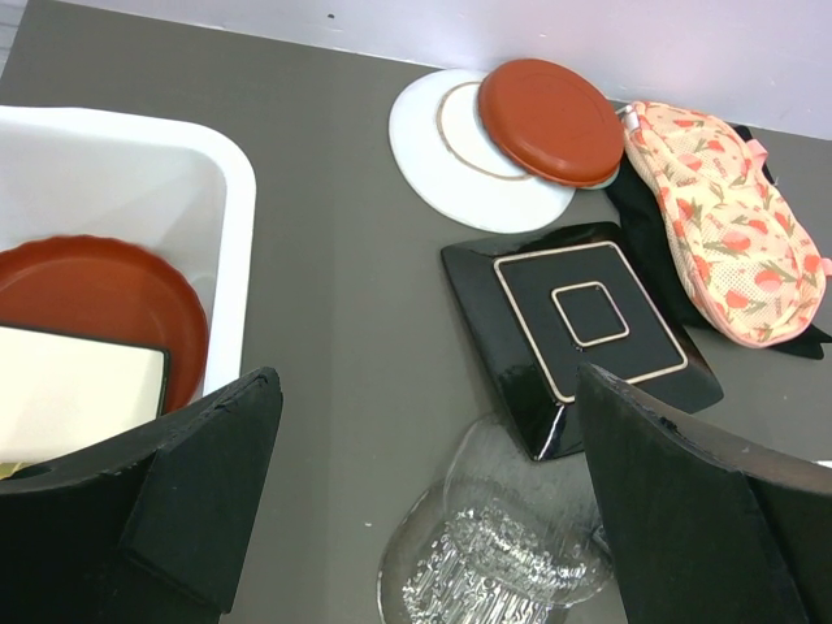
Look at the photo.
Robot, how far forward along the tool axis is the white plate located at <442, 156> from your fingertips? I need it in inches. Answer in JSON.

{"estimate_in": 14.0}

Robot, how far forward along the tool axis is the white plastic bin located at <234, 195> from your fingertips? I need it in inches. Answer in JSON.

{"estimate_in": 6.0}

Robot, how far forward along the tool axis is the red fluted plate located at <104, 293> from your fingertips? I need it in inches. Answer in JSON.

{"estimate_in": 6.5}

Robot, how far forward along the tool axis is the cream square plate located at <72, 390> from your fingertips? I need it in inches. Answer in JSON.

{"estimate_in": 3.2}

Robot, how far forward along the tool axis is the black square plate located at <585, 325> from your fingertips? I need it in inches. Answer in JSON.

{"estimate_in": 7.8}

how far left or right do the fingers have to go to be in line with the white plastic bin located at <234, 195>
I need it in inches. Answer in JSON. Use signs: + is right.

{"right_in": -4.3}

